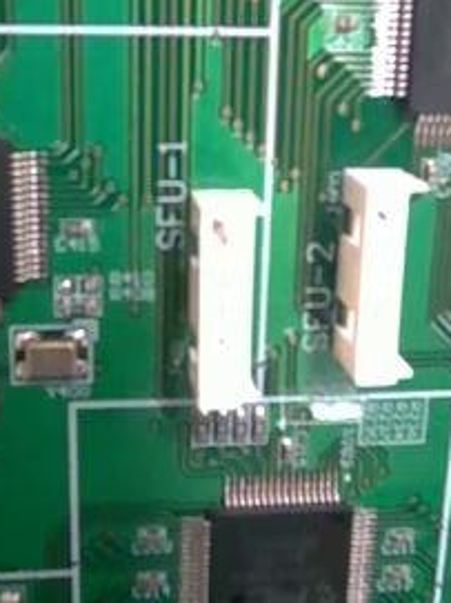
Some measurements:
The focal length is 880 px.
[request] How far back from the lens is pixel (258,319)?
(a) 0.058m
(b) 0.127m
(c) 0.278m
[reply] a
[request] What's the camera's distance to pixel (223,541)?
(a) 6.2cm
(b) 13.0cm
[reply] a
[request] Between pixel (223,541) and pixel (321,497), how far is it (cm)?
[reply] 0.8cm
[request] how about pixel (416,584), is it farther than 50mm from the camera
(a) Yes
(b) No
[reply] a
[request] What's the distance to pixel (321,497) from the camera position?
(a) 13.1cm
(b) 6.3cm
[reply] b
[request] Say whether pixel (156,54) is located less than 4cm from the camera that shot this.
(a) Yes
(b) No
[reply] b
